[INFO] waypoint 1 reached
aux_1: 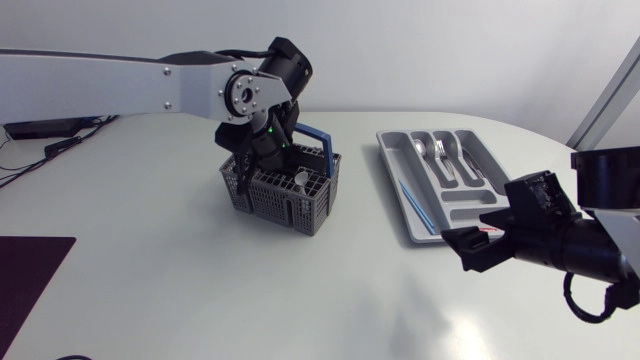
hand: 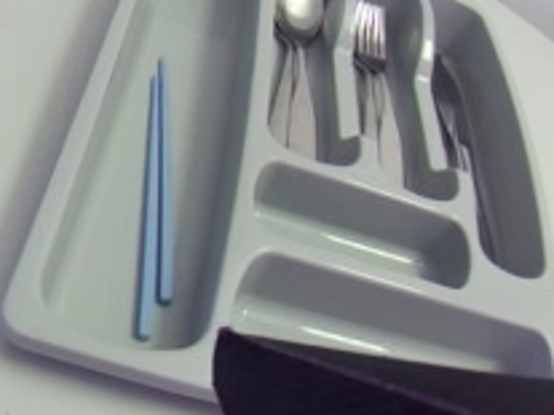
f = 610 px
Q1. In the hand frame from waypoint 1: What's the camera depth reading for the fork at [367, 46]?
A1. Somewhere near 45.6 cm.

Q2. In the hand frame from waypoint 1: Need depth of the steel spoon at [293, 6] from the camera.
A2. Estimated at 44.3 cm.

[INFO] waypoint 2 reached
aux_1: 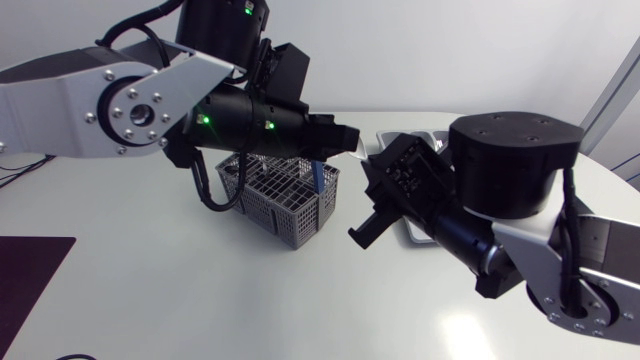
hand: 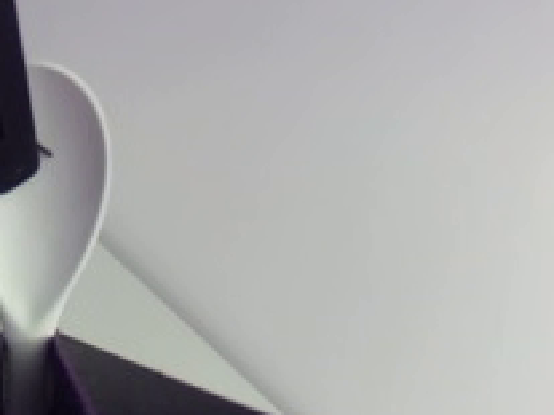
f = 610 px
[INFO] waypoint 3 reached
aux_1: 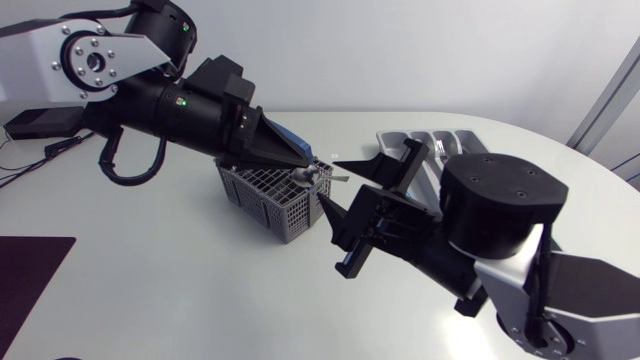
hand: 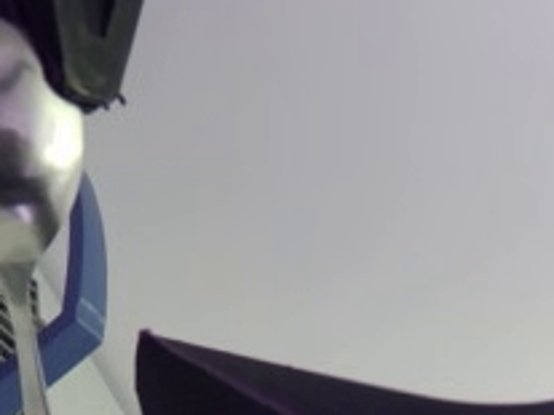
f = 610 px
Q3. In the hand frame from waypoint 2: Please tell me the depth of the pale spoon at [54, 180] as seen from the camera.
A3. Estimated at 10.6 cm.

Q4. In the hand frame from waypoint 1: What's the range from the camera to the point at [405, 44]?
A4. The depth is 45.9 cm.

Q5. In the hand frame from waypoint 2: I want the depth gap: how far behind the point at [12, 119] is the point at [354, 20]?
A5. Estimated 58.0 cm.

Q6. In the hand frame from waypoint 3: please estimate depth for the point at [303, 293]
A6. The camera is 73.3 cm from the point at [303, 293].

